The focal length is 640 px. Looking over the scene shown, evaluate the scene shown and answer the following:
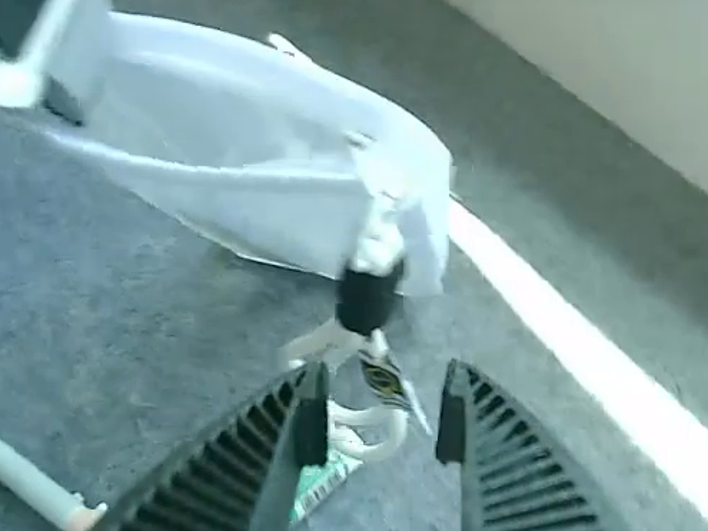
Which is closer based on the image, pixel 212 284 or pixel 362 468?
pixel 362 468

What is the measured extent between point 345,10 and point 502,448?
534 millimetres

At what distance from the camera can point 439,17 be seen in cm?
58.1

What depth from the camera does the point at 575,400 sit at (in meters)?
0.335

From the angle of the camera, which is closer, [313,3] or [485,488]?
[485,488]

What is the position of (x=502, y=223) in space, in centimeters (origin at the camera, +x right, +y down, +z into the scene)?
(9.7, -2.7, 41.5)

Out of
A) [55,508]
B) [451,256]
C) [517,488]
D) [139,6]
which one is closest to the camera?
[517,488]

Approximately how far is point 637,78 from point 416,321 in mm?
276

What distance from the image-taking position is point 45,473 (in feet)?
0.943

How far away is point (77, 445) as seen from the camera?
296 millimetres

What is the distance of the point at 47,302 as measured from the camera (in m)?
0.341

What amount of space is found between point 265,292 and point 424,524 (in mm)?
147

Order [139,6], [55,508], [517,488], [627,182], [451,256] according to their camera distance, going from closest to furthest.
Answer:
[517,488], [55,508], [451,256], [627,182], [139,6]

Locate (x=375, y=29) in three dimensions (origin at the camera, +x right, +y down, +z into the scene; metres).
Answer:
(0.019, -0.204, 0.555)

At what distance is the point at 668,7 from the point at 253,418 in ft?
1.495

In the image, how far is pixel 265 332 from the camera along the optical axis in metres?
0.342

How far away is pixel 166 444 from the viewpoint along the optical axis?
29.9 centimetres

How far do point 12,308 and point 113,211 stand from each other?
8.0 cm

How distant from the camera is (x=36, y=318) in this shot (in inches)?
13.17

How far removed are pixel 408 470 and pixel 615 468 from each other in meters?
0.103

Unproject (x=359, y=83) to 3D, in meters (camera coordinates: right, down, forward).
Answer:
(0.005, -0.141, 0.499)

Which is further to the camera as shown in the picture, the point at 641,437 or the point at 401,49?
the point at 401,49

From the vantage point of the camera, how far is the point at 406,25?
1.860 ft
